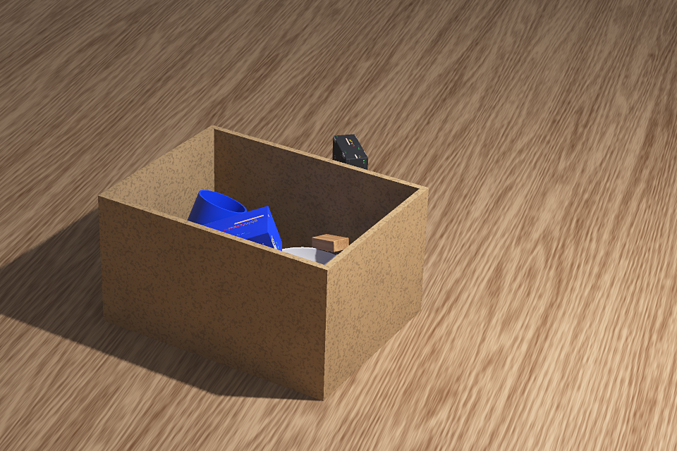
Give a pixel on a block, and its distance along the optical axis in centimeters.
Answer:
(330, 242), 249.3 centimeters

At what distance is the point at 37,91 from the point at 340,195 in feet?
3.19

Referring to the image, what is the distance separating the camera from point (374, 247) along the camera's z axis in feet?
7.77

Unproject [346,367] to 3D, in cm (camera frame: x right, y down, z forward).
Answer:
(1.2, 20.9, 239.8)

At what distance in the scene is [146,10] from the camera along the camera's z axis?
12.133 ft

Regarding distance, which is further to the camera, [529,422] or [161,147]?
[161,147]

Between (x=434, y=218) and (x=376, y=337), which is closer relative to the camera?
(x=376, y=337)

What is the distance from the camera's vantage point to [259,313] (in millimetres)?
2354

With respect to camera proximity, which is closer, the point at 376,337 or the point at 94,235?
the point at 376,337

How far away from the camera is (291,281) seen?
7.535 ft

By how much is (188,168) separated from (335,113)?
0.68 meters

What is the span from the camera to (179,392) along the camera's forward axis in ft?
7.76

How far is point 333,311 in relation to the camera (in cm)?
230.8

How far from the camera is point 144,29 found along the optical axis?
3597mm

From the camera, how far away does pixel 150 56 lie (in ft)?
11.36

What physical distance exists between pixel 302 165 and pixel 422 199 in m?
0.22

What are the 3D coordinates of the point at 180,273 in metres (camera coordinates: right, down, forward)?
(-0.234, 0.070, 2.404)

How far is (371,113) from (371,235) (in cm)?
92.1
